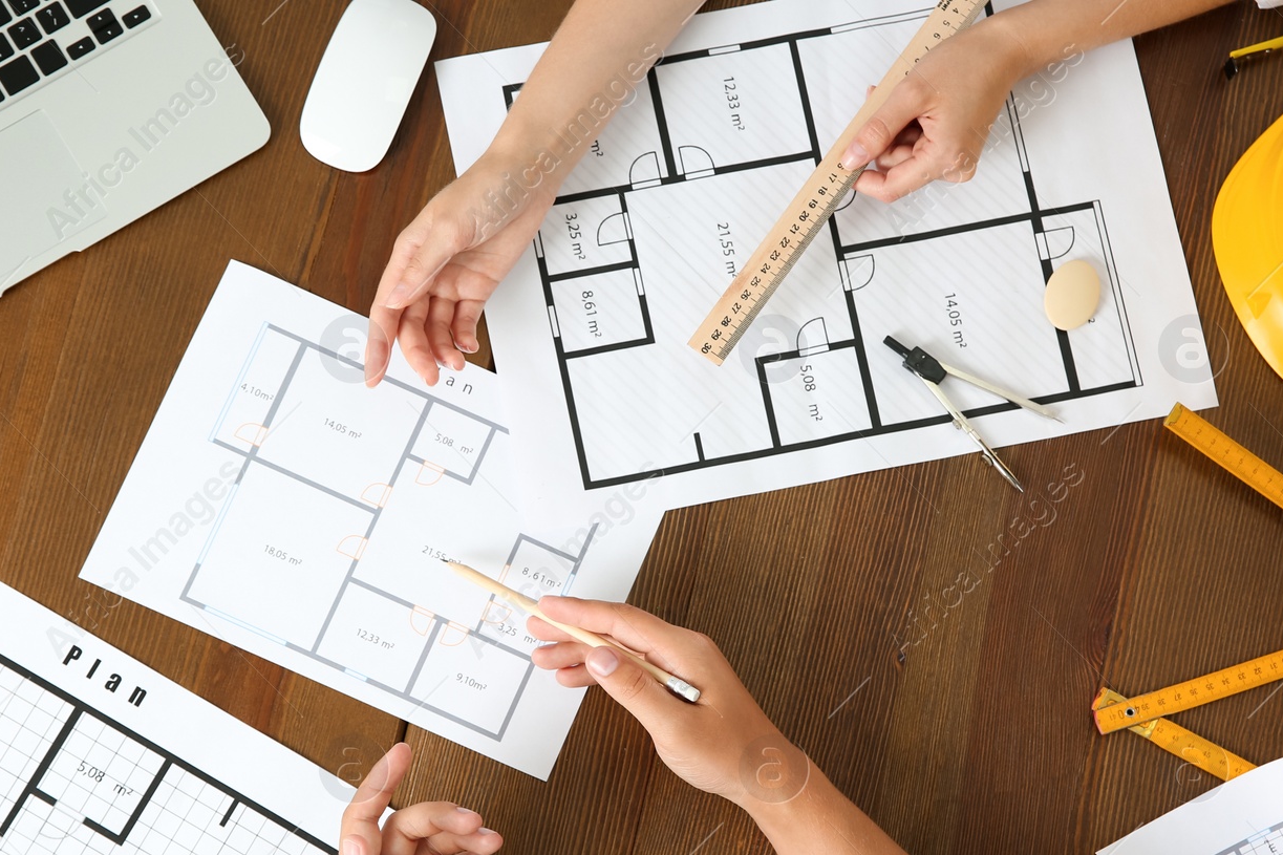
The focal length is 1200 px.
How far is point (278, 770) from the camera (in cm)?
69.2
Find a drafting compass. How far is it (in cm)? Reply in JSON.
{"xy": [956, 414], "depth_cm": 71.2}
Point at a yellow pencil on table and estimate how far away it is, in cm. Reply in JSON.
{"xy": [573, 632], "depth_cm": 65.2}
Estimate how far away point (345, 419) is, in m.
0.709
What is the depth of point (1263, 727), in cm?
72.3
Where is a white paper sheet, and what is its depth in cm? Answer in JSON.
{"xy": [354, 524], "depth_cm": 70.5}
